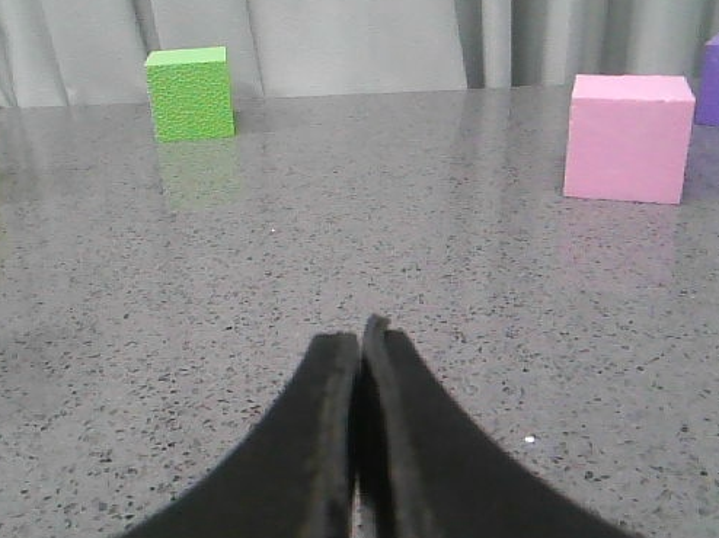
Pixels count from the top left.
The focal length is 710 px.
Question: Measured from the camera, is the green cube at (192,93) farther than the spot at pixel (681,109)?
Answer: Yes

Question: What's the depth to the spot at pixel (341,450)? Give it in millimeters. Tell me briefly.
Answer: It's roughly 87 mm from the lens.

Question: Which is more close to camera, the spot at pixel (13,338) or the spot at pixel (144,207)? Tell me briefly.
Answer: Closer: the spot at pixel (13,338)

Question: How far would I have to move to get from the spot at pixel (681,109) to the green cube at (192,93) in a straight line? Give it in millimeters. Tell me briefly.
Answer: Around 343 mm.

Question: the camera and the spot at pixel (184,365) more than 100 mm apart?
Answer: Yes

